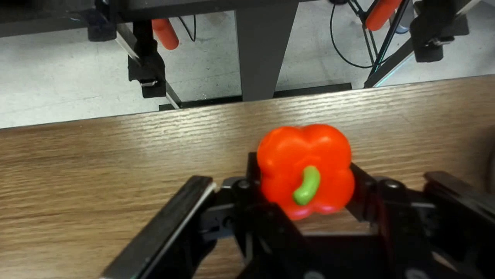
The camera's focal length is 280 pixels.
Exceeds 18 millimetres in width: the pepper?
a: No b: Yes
b
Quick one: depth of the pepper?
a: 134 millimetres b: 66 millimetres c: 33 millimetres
a
